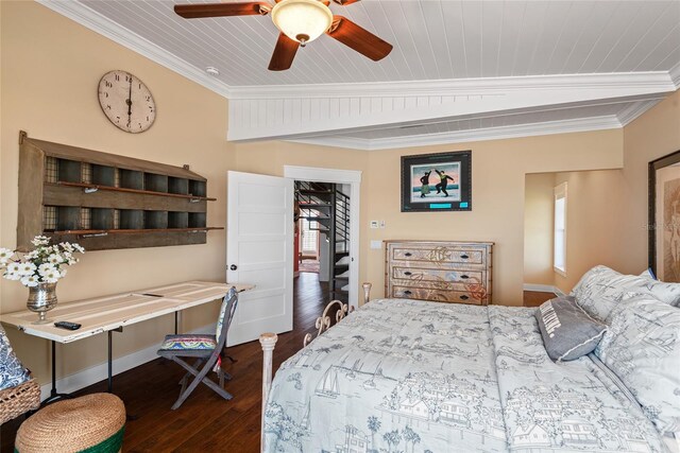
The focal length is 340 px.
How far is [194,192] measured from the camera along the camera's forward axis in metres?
3.49

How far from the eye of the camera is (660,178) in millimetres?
2828

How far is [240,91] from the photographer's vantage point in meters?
3.77

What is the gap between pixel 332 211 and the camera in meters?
6.84

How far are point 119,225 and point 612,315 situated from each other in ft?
11.4

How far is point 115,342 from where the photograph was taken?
2.90 metres

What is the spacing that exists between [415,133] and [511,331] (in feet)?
9.89

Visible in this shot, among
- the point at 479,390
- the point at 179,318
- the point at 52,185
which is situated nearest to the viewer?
the point at 479,390

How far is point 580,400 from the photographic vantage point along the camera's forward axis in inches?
52.5

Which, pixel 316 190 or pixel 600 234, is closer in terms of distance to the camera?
pixel 600 234

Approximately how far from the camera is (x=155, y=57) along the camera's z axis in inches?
121

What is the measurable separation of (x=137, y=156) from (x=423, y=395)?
9.77ft

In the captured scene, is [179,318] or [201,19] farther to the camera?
[179,318]

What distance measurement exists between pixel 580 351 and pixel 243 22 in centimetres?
289

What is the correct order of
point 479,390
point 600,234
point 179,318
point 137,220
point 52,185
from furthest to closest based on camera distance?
1. point 600,234
2. point 179,318
3. point 137,220
4. point 52,185
5. point 479,390

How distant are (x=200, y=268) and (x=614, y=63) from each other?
163 inches

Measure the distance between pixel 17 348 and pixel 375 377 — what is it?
245 centimetres

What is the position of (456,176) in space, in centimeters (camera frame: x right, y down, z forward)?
(152, -65, 441)

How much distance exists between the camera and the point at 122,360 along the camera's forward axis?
2.96 meters

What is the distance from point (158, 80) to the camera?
3145 mm

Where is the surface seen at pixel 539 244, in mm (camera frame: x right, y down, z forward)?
(3778, 343, 6406)

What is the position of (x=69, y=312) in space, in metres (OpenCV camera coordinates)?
(-1.82, 0.58, 2.28)
